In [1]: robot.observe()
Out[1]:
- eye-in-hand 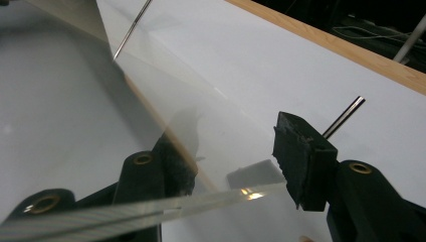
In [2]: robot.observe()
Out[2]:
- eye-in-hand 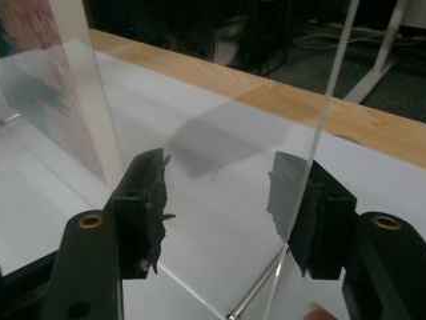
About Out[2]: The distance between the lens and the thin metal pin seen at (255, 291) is 175 millimetres.
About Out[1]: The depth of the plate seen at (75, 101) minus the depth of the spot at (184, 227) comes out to 83 millimetres.
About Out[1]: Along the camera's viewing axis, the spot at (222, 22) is 366 millimetres out.
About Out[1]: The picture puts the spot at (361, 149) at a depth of 194 millimetres.
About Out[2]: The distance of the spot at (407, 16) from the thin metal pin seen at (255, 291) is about 1597 millimetres.
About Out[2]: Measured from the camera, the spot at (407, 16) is 1337 millimetres away.
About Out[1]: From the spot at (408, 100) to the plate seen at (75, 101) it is 362 millimetres.
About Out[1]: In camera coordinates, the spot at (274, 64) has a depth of 281 millimetres.
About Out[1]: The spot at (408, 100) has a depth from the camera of 237 millimetres.
